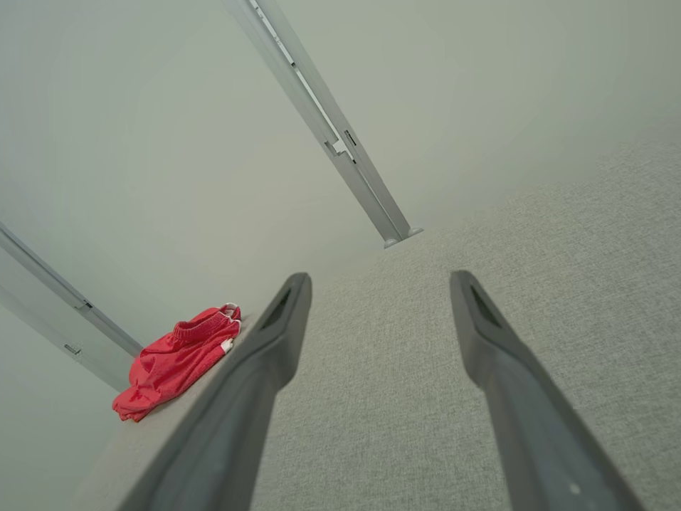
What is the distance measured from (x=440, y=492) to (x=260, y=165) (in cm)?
72.9

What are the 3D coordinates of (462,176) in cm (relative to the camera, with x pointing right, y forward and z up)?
(25.2, 70.6, 16.2)

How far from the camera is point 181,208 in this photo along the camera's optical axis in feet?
2.983

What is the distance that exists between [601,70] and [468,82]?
22.2 centimetres

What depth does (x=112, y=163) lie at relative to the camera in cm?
88.3

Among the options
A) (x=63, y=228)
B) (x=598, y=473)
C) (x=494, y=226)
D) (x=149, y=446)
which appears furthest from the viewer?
(x=63, y=228)

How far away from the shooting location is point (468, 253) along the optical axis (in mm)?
355

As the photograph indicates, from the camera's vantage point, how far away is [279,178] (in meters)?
0.808

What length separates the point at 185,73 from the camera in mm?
727

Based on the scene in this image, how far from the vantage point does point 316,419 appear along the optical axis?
29.8 cm

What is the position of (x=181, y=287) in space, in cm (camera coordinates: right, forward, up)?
(-46.1, 106.1, -9.3)

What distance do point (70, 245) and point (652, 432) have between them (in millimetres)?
1317

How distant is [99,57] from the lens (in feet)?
2.450

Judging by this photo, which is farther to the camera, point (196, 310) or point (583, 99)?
point (196, 310)

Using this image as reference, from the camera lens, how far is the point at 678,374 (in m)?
0.165

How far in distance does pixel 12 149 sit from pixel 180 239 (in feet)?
1.570

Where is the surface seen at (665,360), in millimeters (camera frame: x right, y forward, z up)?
(177, 174, -58)

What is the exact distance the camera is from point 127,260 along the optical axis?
1.049 metres

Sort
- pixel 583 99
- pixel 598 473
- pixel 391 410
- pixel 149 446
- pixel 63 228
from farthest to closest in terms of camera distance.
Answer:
1. pixel 63 228
2. pixel 583 99
3. pixel 149 446
4. pixel 391 410
5. pixel 598 473

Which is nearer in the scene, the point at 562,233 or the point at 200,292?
the point at 562,233

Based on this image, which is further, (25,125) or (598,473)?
(25,125)

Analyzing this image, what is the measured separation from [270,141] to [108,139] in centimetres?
40.3

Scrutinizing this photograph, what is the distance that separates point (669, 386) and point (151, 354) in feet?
1.857
